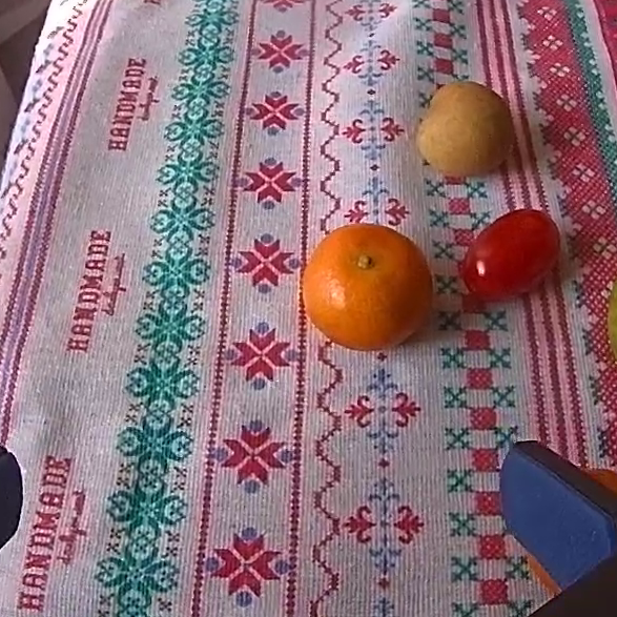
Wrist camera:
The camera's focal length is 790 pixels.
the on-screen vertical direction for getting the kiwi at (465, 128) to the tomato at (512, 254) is down
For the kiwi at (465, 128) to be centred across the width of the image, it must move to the left.
